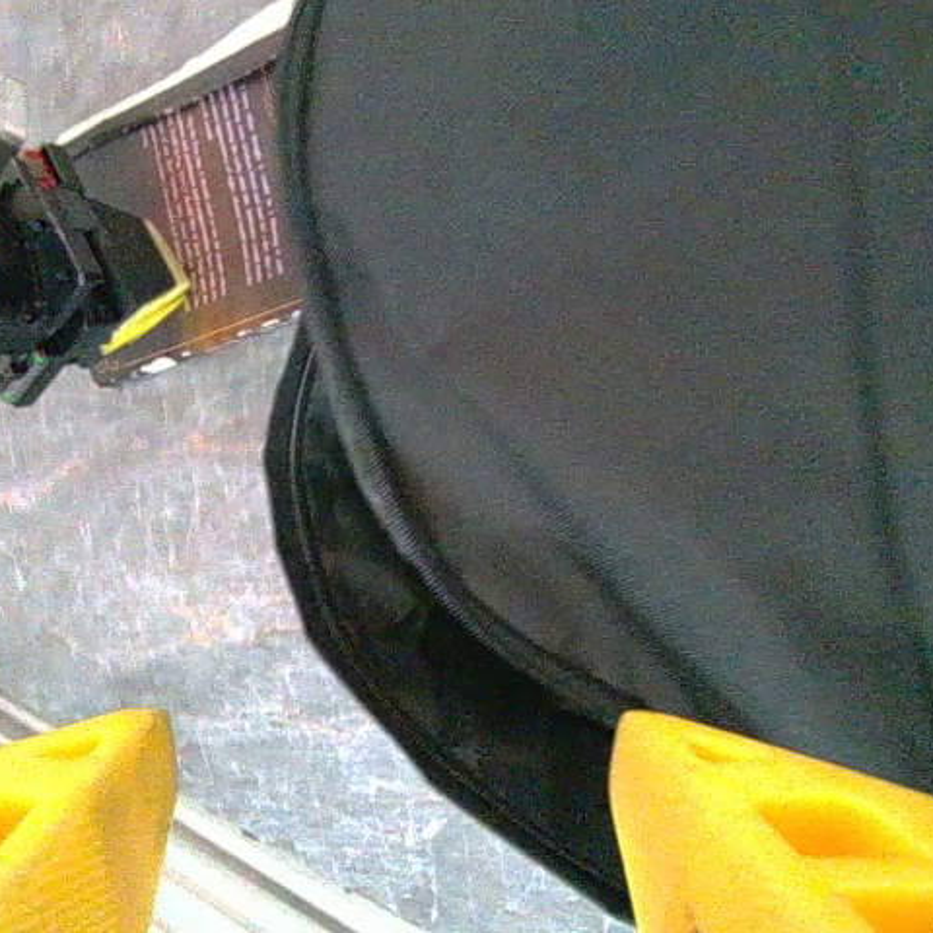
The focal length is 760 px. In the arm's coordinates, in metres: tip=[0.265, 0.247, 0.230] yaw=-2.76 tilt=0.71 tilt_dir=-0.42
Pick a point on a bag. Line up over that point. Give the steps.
Bag: at (638, 418)
Going straight down, the gripper lands at: (637, 608)
Gap right in the picture ≈ 0.005 m
Gap up in the picture ≈ 0.049 m
Picture right, in the arm's axes = (cos(yaw), sin(yaw)) = (cos(-2.76), sin(-2.76)) = (-0.928, -0.372)
Picture up, in the arm's axes = (-sin(yaw), cos(yaw)) = (0.372, -0.928)
Move = gap right * picture right + gap up * picture up = 0.005 * (-0.928, -0.372) + 0.049 * (0.372, -0.928) = (0.014, -0.047) m
Goal = tip + move = (0.265, 0.247) + (0.014, -0.047) = (0.279, 0.200) m
Distance to move = sqrt(0.014^2 + (-0.047)^2) = 0.049 m
Lined up before moving (within 0.02 m)? 0.049 >= 0.02, so no
